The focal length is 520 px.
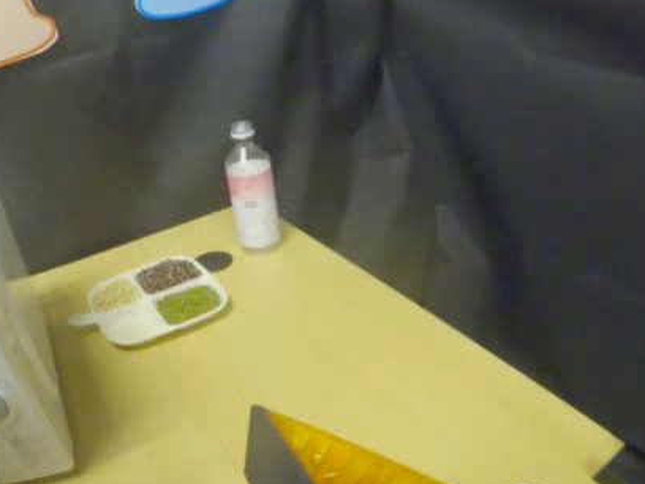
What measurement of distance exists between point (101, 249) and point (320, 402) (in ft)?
1.503

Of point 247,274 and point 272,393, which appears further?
point 247,274

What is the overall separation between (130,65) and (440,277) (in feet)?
2.625

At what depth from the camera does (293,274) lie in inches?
25.50

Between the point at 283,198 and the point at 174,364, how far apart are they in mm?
443

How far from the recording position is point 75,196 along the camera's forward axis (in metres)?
0.658

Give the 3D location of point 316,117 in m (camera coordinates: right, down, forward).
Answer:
(-0.001, -0.237, 0.857)

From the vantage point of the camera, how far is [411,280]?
111.6 centimetres

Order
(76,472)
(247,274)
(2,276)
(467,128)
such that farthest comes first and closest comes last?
(467,128) → (247,274) → (76,472) → (2,276)

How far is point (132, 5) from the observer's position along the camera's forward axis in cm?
59.0

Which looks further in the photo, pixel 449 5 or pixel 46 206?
pixel 449 5

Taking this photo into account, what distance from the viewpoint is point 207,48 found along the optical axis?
689 mm

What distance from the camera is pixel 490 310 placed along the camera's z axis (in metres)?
1.047

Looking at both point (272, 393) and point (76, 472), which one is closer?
point (76, 472)

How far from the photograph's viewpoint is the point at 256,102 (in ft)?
2.509

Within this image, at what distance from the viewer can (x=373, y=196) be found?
3.307 feet

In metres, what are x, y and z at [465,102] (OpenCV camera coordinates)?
(0.279, -0.267, 0.866)

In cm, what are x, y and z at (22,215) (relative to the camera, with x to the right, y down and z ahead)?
(-41.6, -4.0, 61.9)

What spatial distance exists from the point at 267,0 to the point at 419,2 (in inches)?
11.93

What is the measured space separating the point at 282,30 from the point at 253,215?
342 millimetres

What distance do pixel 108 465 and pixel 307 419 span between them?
0.181 metres

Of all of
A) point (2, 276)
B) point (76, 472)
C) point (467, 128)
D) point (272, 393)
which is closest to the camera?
point (2, 276)

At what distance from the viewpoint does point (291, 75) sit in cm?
78.7
